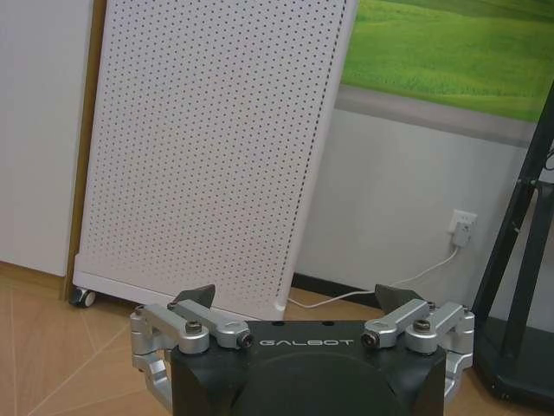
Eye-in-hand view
measured depth of the spot at pixel x=325, y=216: 1.278 m
closest between the spot at pixel x=406, y=165 and the spot at pixel x=258, y=212: the spot at pixel x=258, y=212
the spot at pixel x=479, y=30 depth (from camera): 1.108 m
